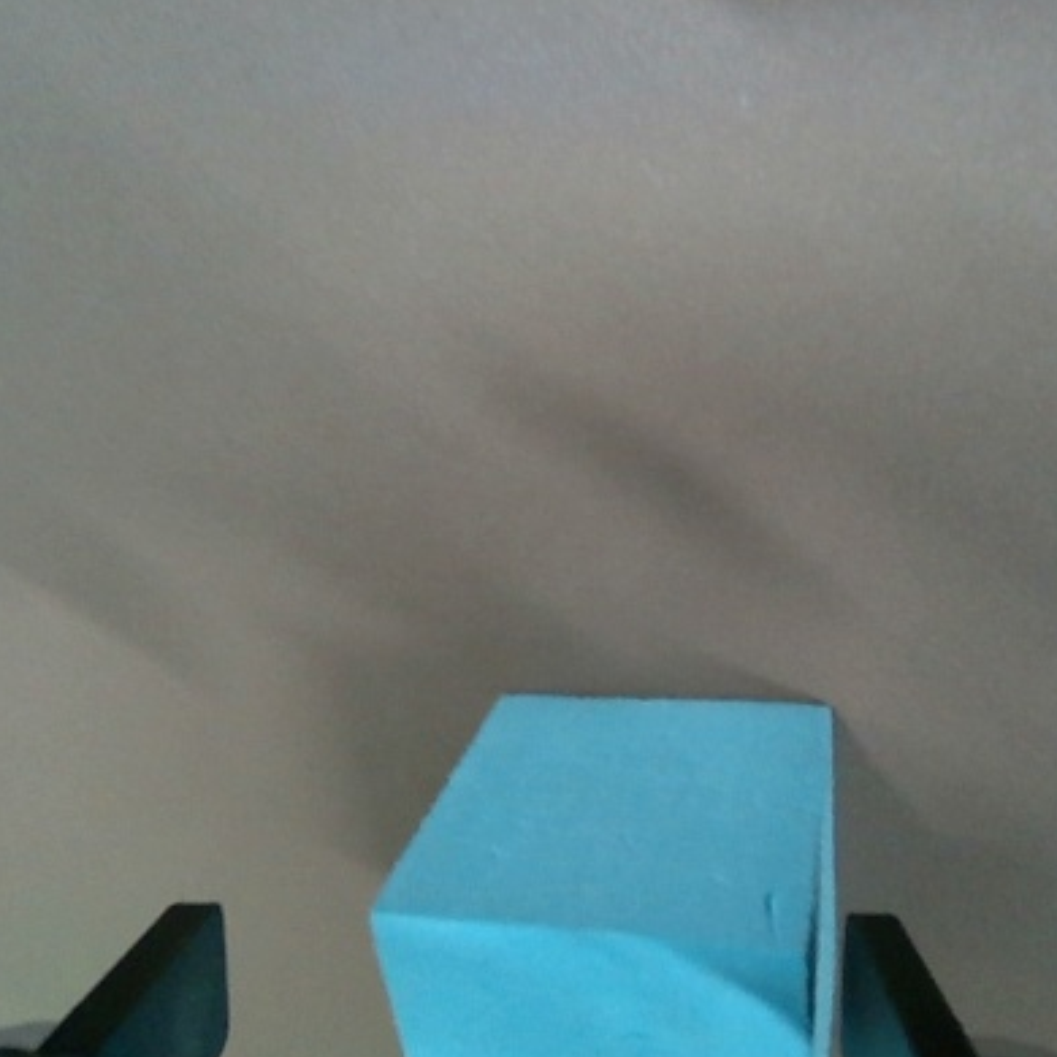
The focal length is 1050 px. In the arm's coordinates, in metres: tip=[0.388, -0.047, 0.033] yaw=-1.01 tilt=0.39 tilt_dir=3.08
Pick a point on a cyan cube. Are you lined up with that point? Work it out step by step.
Cyan cube: pixel (622, 966)
Where the gripper would land: (536, 967)
Offset right in the image ≈ 0.017 m
Offset up in the image ≈ 0.018 m
Image right, in the arm's axes = (cos(yaw), sin(yaw)) = (cos(-1.01), sin(-1.01)) = (0.532, -0.847)
Image up, in the arm's axes = (-sin(yaw), cos(yaw)) = (0.847, 0.532)
Move = offset right × image right + offset up × image up = 0.017 × (0.532, -0.847) + 0.018 × (0.847, 0.532) = (0.024, -0.005) m
New position = tip + move = (0.388, -0.047) + (0.024, -0.005) = (0.412, -0.052) m
Distance to move = √(0.024² + (-0.005)²) = 0.025 m
Lined up (within 0.02 m)? 0.025 ≥ 0.02, so no
